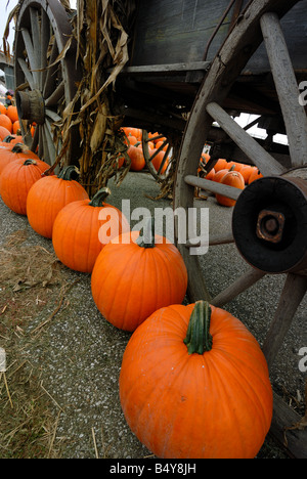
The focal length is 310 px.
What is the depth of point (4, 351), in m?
0.87
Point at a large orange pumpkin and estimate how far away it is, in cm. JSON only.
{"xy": [195, 385], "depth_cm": 62.5}
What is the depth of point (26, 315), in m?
0.99
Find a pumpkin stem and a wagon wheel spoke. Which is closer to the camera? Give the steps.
Pumpkin stem: pixel (199, 330), depth ≈ 66.3 cm
Wagon wheel spoke: pixel (245, 141), depth ≈ 84.2 cm
Comparison: 66.3 < 84.2
Closer to the camera: pumpkin stem
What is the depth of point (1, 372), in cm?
81.2
